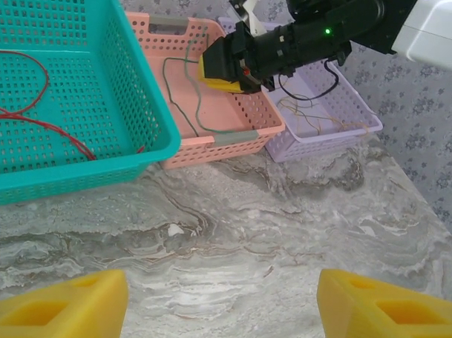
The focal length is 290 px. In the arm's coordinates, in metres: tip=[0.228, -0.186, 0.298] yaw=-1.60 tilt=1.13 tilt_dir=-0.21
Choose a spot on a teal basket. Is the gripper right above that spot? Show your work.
Teal basket: pixel (136, 87)
Spot straight below the gripper: below the image
Error right in the image ≈ -0.058 m
Error up in the image ≈ 0.325 m
Image right, in the arm's axes = (cos(yaw), sin(yaw)) = (cos(-1.60), sin(-1.60)) = (-0.029, -1.000)
Image up, in the arm's axes = (-sin(yaw), cos(yaw)) = (1.000, -0.029)
Move = error right · image right + error up · image up = -0.058 · (-0.029, -1.000) + 0.325 · (1.000, -0.029) = (0.327, 0.049) m
New position = tip + move = (0.228, -0.186) + (0.327, 0.049) = (0.555, -0.137) m
Length of the move = √(0.327² + 0.049²) = 0.331 m
Lined up (within 0.02 m)? 0.331 ≥ 0.02, so no
